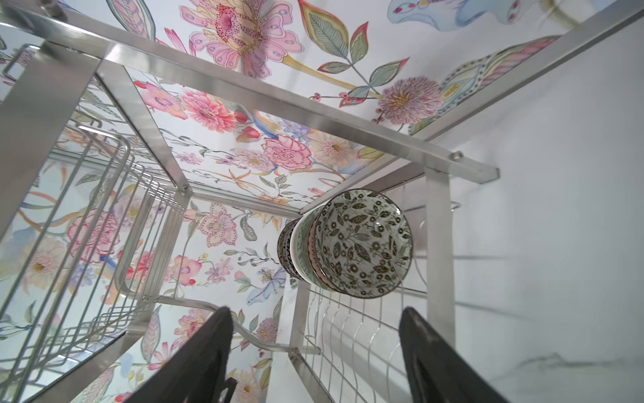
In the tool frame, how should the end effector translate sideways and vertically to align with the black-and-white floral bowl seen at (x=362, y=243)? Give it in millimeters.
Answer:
right 62 mm, then down 103 mm
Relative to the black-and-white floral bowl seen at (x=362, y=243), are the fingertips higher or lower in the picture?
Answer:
lower
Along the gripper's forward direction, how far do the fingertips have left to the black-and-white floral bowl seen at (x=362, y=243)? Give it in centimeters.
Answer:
17.9 cm
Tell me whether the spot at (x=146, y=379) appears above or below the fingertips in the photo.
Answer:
below
